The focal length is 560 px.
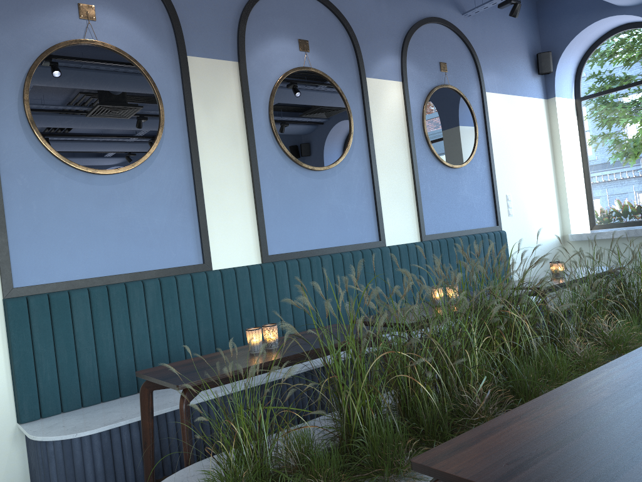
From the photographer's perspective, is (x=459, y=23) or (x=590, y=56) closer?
(x=459, y=23)

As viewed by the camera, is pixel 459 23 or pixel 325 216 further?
pixel 459 23

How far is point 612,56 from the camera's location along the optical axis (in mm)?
6715

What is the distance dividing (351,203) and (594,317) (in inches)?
89.0

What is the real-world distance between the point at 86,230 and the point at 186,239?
2.17ft

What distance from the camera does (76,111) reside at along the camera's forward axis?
135 inches

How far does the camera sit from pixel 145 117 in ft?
12.2

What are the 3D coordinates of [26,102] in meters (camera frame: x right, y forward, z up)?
(-1.73, 3.26, 0.81)

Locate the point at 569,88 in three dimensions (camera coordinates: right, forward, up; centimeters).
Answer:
(313, 701, 193)

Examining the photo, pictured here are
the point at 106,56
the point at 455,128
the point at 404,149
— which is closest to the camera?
the point at 106,56

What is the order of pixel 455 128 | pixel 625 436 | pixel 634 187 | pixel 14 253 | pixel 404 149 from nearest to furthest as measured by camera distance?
pixel 625 436 < pixel 14 253 < pixel 404 149 < pixel 455 128 < pixel 634 187

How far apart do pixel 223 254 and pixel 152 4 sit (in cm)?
179

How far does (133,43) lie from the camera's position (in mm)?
3708

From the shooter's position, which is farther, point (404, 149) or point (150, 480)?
point (404, 149)

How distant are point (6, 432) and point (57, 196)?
137cm

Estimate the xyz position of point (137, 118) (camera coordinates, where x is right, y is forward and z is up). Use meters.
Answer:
(-1.21, 3.68, 0.81)

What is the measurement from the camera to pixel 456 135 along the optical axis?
5.72 metres

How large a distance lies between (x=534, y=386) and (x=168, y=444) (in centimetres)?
197

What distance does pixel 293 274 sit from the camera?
4268 millimetres

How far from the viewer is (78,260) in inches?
134

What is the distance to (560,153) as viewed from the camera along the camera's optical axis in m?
6.82

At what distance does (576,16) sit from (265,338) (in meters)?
5.86

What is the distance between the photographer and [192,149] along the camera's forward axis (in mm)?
3886
